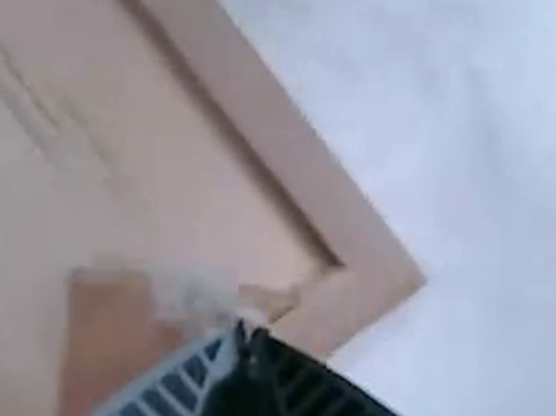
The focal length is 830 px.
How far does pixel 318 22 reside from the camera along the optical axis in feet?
0.458

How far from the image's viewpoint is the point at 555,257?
143 mm

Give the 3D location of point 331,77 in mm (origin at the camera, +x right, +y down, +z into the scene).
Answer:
(9, -22, 140)

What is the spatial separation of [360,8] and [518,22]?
2.7 cm

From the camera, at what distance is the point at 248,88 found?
0.452 ft

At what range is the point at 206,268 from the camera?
141 millimetres

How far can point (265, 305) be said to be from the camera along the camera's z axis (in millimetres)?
142

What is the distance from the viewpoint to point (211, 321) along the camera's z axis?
142 mm

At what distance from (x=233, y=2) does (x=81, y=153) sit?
0.117 ft

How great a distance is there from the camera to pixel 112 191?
0.139 metres

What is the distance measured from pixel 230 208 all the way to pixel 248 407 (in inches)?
1.43

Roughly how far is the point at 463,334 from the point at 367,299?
18 millimetres

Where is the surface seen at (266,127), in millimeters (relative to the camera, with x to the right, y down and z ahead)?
(-2, -14, 139)

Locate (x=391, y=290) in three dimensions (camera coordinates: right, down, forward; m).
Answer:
(0.020, 0.014, 0.142)

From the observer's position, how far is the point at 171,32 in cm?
13.7

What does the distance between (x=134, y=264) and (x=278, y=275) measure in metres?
0.024

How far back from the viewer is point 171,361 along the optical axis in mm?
113

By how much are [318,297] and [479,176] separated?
35 millimetres
